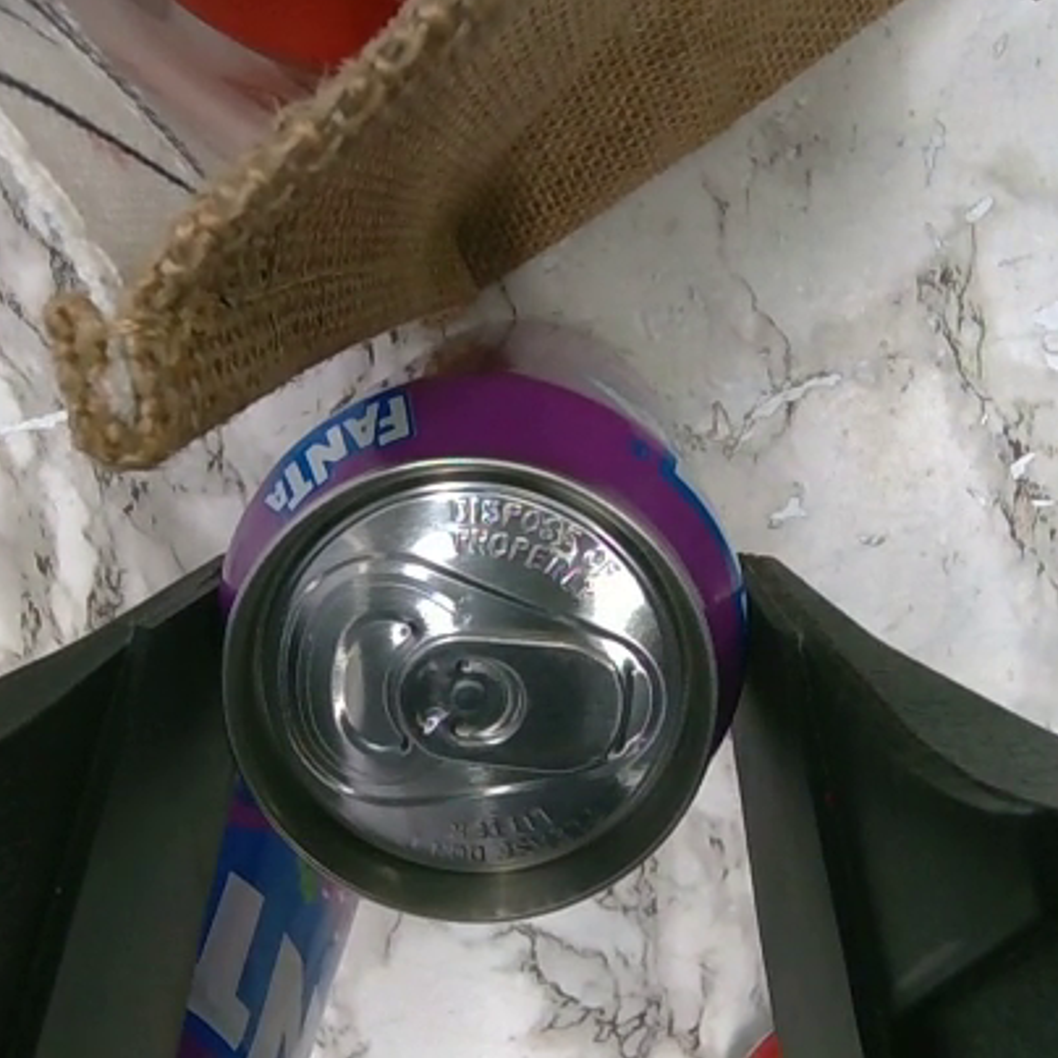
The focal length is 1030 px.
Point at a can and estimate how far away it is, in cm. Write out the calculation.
Position in the image: (483, 582)
Opposite edges: (351, 406), (606, 884)
Size in the image = √((606 - 351)² + (884 - 406)²) = 542 px
Actual size ≈ 6.2 cm
Depth = focal length · actual size / size in the image = 1030 · 6.2 / 542 = 11.8 cm
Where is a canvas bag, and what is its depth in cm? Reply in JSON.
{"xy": [650, 53], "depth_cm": 17.0}
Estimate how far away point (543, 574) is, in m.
0.109
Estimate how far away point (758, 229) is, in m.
0.212
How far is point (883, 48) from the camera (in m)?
0.204
